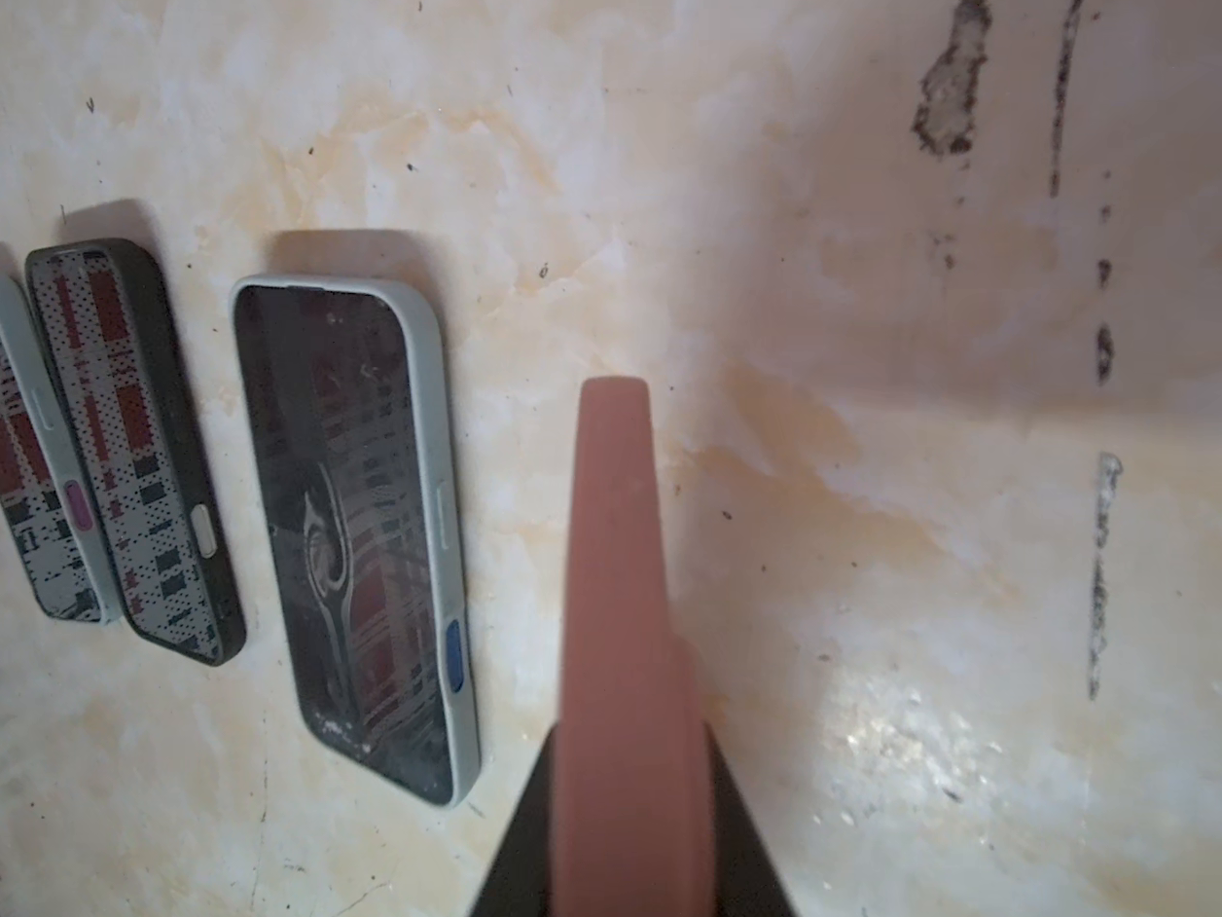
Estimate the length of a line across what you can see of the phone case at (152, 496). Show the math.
Physical span ≈ 14.9 cm
Edges: (84, 243), (197, 660)
Span in the image = √((197 − 84)² + (660 − 243)²) = 432 px
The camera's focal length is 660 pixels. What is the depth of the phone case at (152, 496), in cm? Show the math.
Distance from the camera = focal length × physical span / span in the image = 660 × 14.9 / 432 = 22.8 cm
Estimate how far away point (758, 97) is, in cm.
11.9
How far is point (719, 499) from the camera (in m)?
0.14
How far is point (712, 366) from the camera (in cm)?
13.4
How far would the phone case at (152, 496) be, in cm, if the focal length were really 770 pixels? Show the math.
Distance from the camera = focal length × physical span / span in the image = 770 × 14.9 / 432 = 26.6 cm
